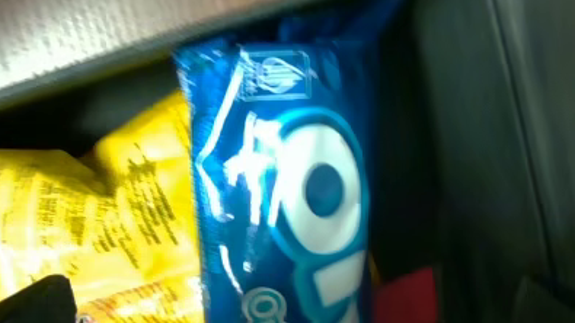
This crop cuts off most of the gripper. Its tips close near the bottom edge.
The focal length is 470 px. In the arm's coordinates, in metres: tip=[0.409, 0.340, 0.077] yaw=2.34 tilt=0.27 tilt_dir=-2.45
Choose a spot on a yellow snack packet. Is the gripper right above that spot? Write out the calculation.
Yellow snack packet: pixel (32, 214)
Where the gripper would land: (287, 301)
Offset right in the image ≈ -0.072 m
Offset up in the image ≈ 0.007 m
Image right, in the arm's axes = (cos(yaw), sin(yaw)) = (cos(2.34), sin(2.34)) = (-0.696, 0.718)
Image up, in the arm's axes = (-sin(yaw), cos(yaw)) = (-0.718, -0.696)
Move = offset right · image right + offset up · image up = -0.072 · (-0.696, 0.718) + 0.007 · (-0.718, -0.696) = (0.045, -0.057) m
Goal = tip + move = (0.409, 0.340) + (0.045, -0.057) = (0.454, 0.283) m
Distance to move = √(0.045² + (-0.057)²) = 0.073 m
Lined up (within 0.02 m)? 0.073 ≥ 0.02, so no
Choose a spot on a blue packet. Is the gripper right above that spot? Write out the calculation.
Blue packet: pixel (274, 79)
Where the gripper would land: (287, 301)
Offset right in the image ≈ -0.004 m
Offset up in the image ≈ 0.047 m
Image right, in the arm's axes = (cos(yaw), sin(yaw)) = (cos(2.34), sin(2.34)) = (-0.696, 0.718)
Image up, in the arm's axes = (-sin(yaw), cos(yaw)) = (-0.718, -0.696)
Move = offset right · image right + offset up · image up = -0.004 · (-0.696, 0.718) + 0.047 · (-0.718, -0.696) = (-0.031, -0.036) m
Goal = tip + move = (0.409, 0.340) + (-0.031, -0.036) = (0.378, 0.304) m
Distance to move = √((-0.031)² + (-0.036)²) = 0.048 m
Lined up (within 0.02 m)? 0.048 ≥ 0.02, so no
